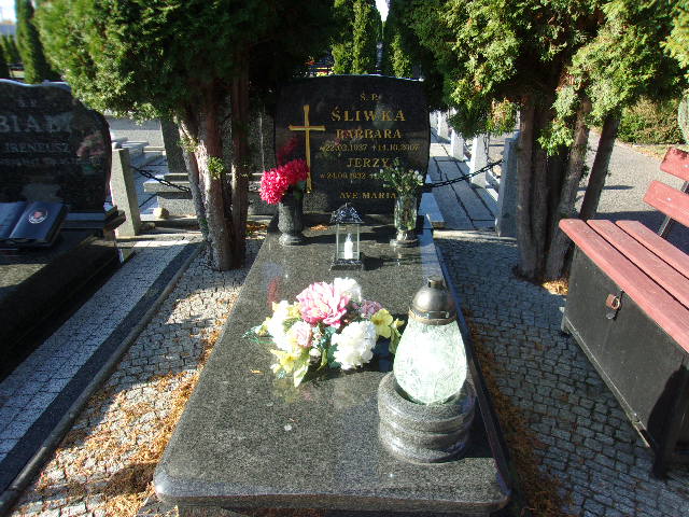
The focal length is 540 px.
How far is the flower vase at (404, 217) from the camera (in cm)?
265.5
